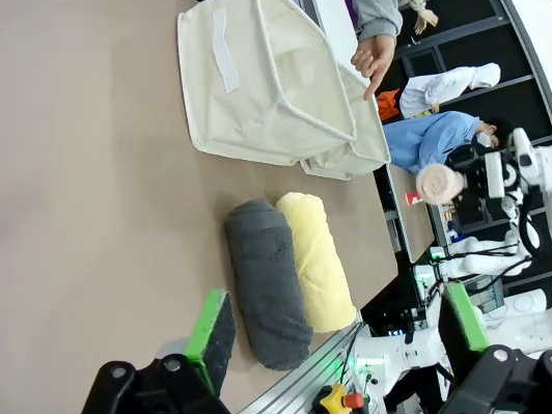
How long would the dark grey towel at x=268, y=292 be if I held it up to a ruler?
Around 8.2 inches long.

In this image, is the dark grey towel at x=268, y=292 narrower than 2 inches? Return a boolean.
False

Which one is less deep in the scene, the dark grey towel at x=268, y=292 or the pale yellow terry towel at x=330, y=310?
The dark grey towel is closer.

